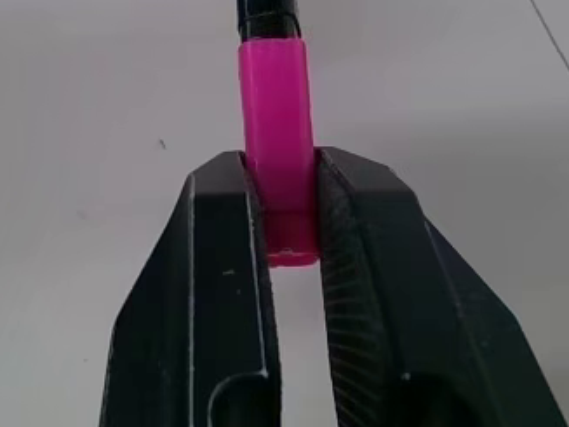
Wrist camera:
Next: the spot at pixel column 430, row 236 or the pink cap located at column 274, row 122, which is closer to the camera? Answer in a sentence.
Depth-wise, of the spot at pixel column 430, row 236 and the pink cap located at column 274, row 122, the nearer is the spot at pixel column 430, row 236.

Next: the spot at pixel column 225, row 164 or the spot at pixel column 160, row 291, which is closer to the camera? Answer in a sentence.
Depth-wise, of the spot at pixel column 225, row 164 and the spot at pixel column 160, row 291, the nearer is the spot at pixel column 160, row 291.

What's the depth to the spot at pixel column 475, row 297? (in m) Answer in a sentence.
The picture puts the spot at pixel column 475, row 297 at a depth of 0.070 meters.

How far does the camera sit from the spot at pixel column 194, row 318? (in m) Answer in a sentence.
The spot at pixel column 194, row 318 has a depth from the camera of 0.065 meters.

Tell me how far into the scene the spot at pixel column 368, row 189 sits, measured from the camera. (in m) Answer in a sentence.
The estimated depth of the spot at pixel column 368, row 189 from the camera is 0.079 meters.

